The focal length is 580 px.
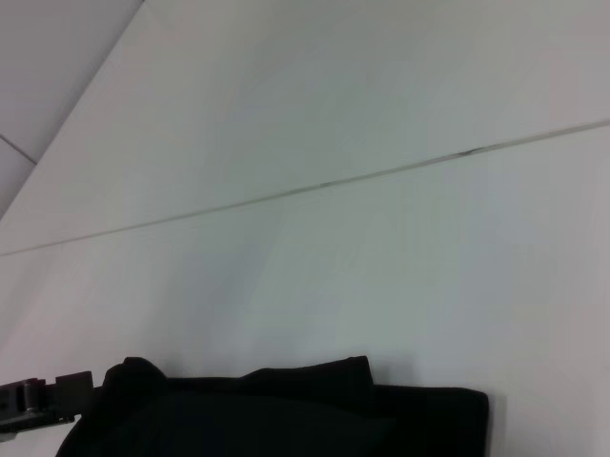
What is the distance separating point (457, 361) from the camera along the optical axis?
0.950 feet

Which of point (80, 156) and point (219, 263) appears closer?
point (219, 263)

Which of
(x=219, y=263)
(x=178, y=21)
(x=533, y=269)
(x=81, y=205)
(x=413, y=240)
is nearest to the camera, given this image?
(x=533, y=269)

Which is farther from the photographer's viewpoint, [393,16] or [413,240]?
[393,16]

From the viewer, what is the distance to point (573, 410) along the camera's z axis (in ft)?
0.807

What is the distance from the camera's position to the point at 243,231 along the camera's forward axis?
0.463 meters

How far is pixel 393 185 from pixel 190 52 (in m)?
0.495

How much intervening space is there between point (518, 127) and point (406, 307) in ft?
0.446

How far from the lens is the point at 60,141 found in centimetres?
88.4

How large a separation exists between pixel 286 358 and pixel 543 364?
0.500 ft

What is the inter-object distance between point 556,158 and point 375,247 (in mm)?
117

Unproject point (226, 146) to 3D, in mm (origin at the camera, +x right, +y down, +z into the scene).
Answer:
(-83, -83, 567)

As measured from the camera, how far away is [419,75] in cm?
45.3

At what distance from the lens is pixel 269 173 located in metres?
0.492

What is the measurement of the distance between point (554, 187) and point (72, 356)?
40.4 cm

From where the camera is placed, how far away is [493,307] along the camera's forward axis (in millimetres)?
296

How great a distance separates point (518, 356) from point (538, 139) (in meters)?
0.140

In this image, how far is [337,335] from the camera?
0.343 m

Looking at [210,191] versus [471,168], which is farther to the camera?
[210,191]

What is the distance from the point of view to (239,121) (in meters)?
0.581

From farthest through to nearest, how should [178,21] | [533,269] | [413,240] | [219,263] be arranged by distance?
[178,21], [219,263], [413,240], [533,269]

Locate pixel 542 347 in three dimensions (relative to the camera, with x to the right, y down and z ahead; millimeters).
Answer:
(107, 54, 269)

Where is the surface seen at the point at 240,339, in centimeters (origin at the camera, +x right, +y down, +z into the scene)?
(-4.7, 7.4, 38.9)
